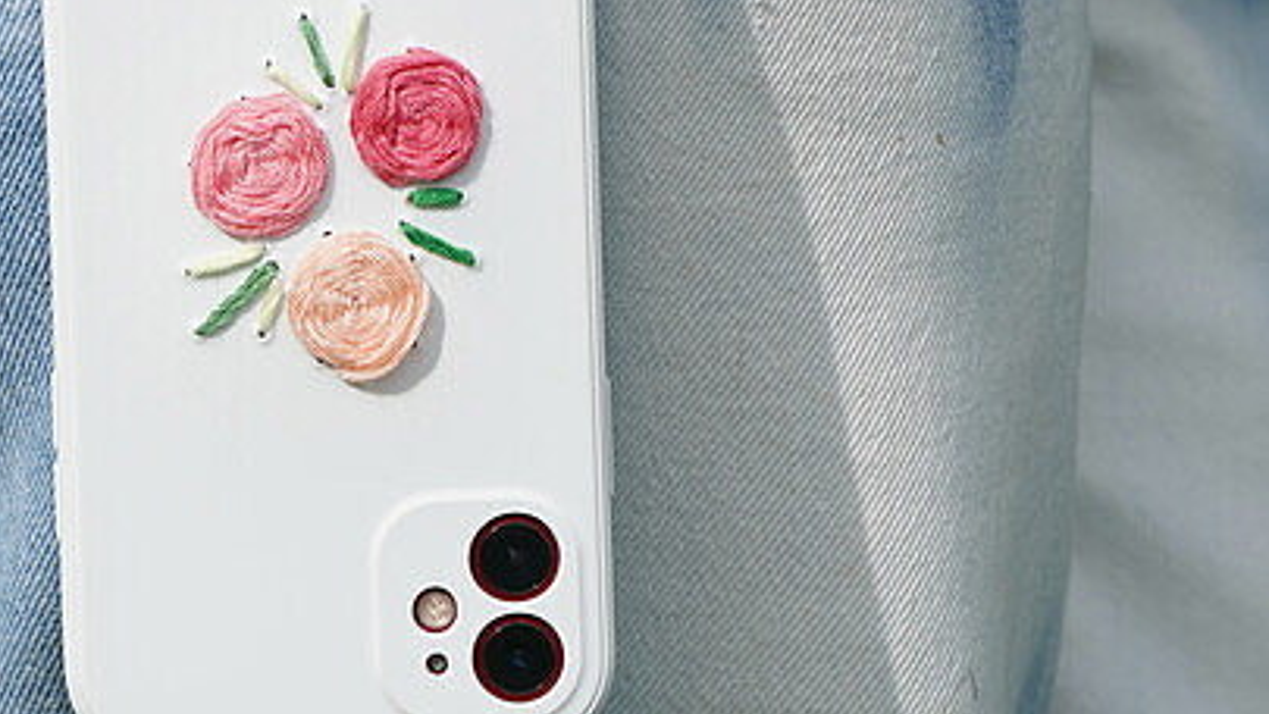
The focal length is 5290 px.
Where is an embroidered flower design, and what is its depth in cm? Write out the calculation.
Location: (292, 176)
Edges: (296, 336), (361, 7)
Size in the image = √((361 - 296)² + (336 - 7)²) = 335 px
Actual size ≈ 4.9 cm
Depth = focal length × actual size / size in the image = 5290 × 4.9 / 335 = 77.4 cm
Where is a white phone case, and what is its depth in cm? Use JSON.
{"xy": [249, 424], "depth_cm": 76.7}
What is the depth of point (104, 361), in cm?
76.4
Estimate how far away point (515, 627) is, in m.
0.758
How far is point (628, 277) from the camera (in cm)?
77.9
